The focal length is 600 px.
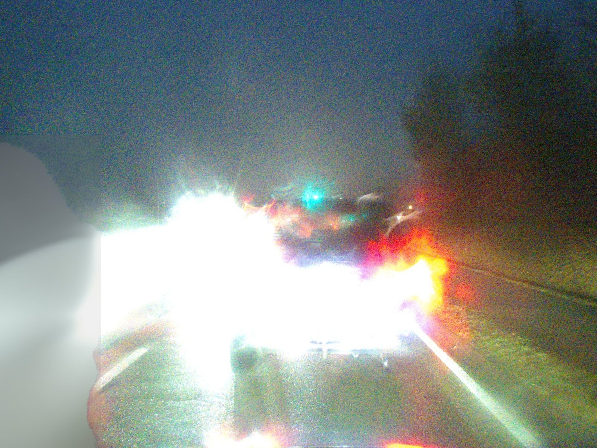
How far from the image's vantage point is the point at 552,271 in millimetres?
16584

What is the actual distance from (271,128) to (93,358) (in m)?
3.46

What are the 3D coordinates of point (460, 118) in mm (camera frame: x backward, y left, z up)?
(-36983, -10062, 6219)

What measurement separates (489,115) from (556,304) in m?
20.3

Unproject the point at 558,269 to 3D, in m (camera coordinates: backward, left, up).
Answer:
(-16.56, -7.25, -1.20)

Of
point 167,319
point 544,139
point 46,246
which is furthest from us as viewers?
point 544,139

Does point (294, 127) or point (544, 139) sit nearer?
point (294, 127)

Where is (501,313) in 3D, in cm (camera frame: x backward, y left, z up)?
(-938, -319, -134)

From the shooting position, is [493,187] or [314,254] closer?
[314,254]

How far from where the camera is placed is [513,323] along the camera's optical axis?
8147 mm

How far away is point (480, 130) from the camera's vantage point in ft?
97.4

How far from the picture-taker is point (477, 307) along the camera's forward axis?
9590 mm

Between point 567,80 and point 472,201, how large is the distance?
11.3 metres

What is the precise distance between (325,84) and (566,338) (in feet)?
14.5

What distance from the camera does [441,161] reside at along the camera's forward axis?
1436 inches

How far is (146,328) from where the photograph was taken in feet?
27.7

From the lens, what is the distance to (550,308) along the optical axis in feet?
32.5

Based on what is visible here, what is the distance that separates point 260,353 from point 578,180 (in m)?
17.9

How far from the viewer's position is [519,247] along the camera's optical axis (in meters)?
22.2

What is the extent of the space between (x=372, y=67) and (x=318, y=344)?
2.27m

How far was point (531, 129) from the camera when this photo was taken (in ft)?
76.3

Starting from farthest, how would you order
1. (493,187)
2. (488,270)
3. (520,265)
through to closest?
(493,187)
(520,265)
(488,270)

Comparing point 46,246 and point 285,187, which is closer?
point 285,187
